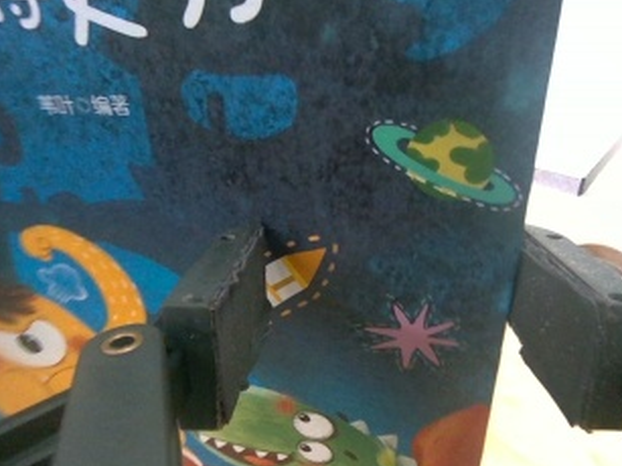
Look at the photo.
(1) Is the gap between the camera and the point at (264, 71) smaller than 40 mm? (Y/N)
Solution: N
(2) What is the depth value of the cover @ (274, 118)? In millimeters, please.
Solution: 88 mm
